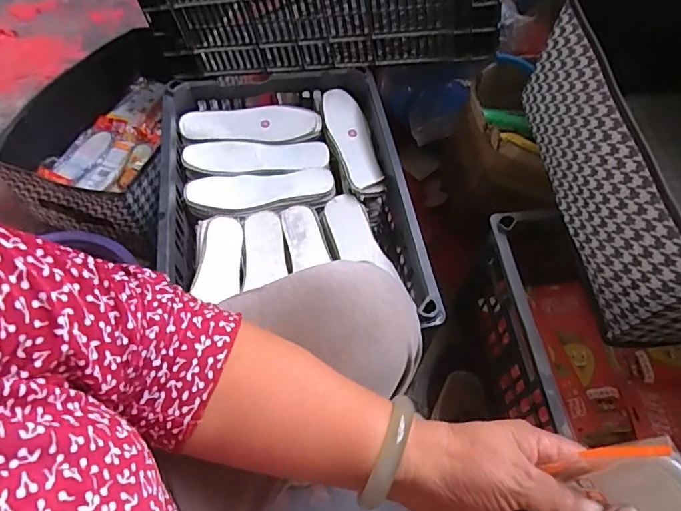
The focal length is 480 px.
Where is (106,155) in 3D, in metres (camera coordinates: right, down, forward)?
(-0.491, -0.211, 1.002)

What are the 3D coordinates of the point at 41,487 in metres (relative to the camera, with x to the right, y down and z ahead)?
(-0.117, 0.091, 0.186)

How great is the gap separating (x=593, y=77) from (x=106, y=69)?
0.925 meters

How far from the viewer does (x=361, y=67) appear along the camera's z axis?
810 mm

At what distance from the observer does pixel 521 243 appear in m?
0.759

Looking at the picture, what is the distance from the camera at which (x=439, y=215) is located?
37.55 inches

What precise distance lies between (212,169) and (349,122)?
0.787 ft

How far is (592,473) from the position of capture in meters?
0.287

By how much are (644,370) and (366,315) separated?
628 mm

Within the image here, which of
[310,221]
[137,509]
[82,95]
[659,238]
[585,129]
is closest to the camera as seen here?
[137,509]

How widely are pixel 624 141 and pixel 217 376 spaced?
0.483m

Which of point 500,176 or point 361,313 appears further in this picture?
point 500,176

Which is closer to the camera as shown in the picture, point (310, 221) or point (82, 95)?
point (310, 221)

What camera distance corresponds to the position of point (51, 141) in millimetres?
1099

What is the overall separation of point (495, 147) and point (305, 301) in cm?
51.7

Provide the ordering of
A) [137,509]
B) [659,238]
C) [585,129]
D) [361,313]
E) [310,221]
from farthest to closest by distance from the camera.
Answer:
[310,221], [585,129], [659,238], [361,313], [137,509]

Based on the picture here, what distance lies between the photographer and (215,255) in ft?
2.243

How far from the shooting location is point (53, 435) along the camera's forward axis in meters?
0.201

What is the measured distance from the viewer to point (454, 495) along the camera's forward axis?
278mm

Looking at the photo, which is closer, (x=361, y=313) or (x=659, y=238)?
(x=361, y=313)

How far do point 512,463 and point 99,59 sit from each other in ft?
3.484

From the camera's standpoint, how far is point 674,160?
0.719m

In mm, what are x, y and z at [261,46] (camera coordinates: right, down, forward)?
(-137, -364, 830)
